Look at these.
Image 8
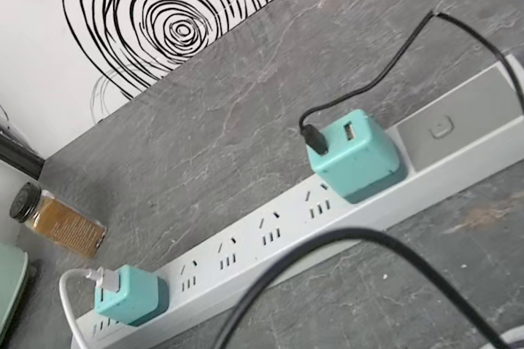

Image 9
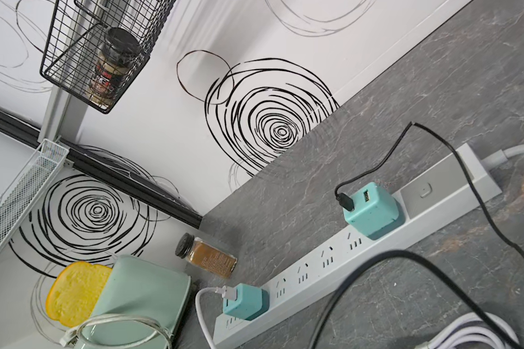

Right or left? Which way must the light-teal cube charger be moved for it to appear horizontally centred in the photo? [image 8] left
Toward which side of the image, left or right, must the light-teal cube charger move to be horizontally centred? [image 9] left
